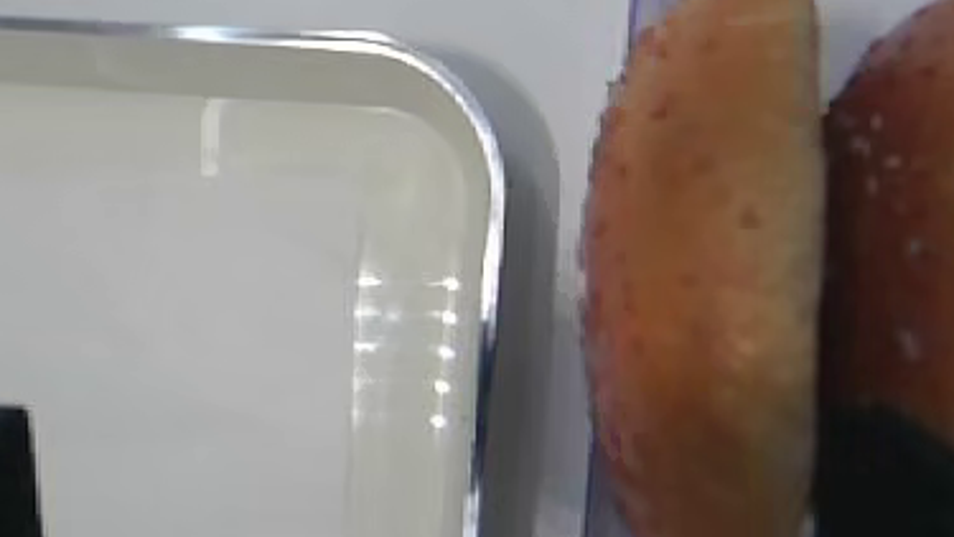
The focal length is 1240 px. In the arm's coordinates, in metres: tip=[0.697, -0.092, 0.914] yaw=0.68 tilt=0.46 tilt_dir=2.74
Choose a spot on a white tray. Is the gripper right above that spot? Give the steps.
White tray: pixel (461, 426)
Going straight down, the gripper lands at: (561, 373)
Error right in the picture ~ -0.020 m
Error up in the picture ~ -0.011 m
Picture right, in the arm's axes = (cos(yaw), sin(yaw)) = (cos(0.68), sin(0.68)) = (0.778, 0.629)
Picture up, in the arm's axes = (-sin(yaw), cos(yaw)) = (-0.629, 0.778)
Move = error right * picture right + error up * picture up = -0.020 * (0.778, 0.629) + (-0.011) * (-0.629, 0.778) = (-0.009, -0.021) m
New position = tip + move = (0.697, -0.092) + (-0.009, -0.021) = (0.688, -0.113) m
Length of the move = sqrt((-0.009)**2 + (-0.021)**2) = 0.023 m
Lined up (within 0.02 m)? 0.023 >= 0.02, so no
